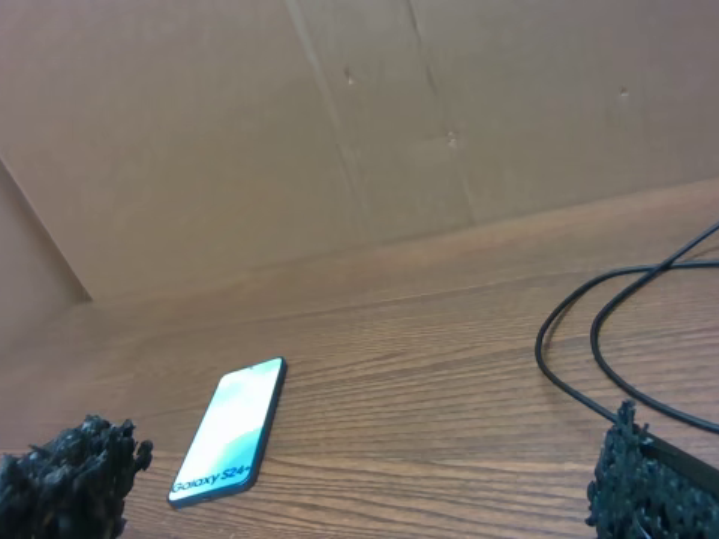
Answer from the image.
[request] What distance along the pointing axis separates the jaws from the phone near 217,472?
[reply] Looks like 20.9 centimetres.
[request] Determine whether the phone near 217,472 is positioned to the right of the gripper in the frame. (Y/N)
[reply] N
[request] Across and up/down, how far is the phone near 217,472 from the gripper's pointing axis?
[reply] You'd move 12.1 centimetres left and 23.6 centimetres down.
